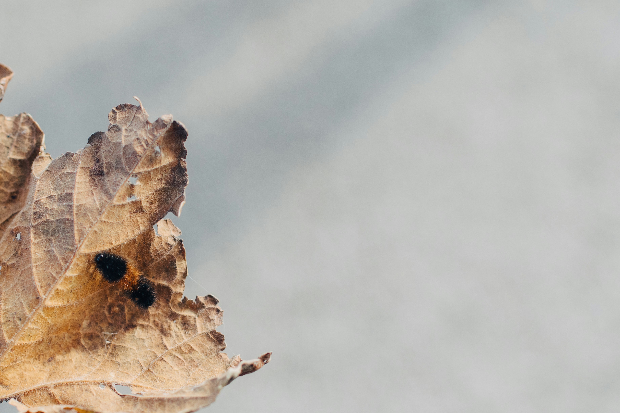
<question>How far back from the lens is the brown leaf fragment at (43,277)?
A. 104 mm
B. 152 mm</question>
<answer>B.</answer>
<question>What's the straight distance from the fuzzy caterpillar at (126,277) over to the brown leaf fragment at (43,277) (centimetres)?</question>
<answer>2.0 cm</answer>
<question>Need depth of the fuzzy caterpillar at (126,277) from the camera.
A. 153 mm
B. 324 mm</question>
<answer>A.</answer>
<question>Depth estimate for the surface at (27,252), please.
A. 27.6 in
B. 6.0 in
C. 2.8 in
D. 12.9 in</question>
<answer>B.</answer>
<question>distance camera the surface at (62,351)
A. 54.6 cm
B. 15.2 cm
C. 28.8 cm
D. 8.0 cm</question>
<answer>B.</answer>
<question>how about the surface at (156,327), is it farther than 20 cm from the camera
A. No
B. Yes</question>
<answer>A.</answer>
